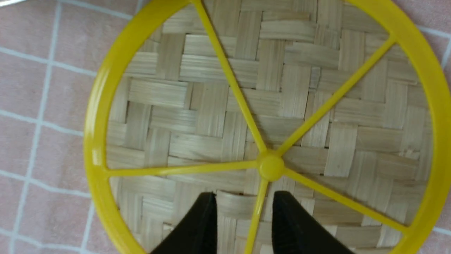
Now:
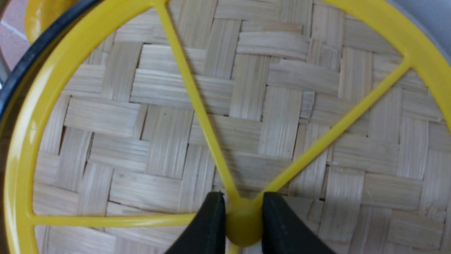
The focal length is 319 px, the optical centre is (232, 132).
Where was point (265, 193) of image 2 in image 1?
on the gripper
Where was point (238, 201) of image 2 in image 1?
moved
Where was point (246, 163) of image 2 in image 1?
moved
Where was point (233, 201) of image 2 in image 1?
moved
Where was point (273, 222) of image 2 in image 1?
on the gripper
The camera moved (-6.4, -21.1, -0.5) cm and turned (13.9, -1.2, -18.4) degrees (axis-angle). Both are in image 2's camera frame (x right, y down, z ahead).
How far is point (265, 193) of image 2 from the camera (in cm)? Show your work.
In image 1: it moves with the camera, so can't triangulate
Estimated depth ~ 11.2 cm
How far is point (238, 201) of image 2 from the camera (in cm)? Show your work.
In image 1: it moved, so can't triangulate
Estimated depth ~ 11.2 cm
